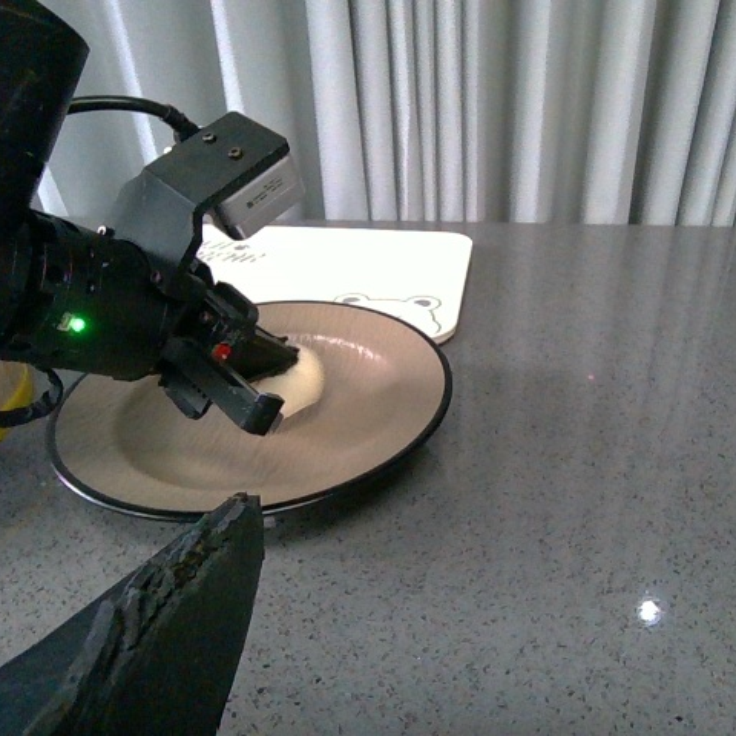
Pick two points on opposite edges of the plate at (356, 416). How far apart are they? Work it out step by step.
Real span ≈ 21.2 cm
Opposite edges: (73, 492), (433, 343)
Apparent span = √((433 − 73)² + (492 − 343)²) = 390 px
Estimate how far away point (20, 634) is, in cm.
26.4
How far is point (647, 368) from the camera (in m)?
0.463
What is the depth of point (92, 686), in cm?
6.0
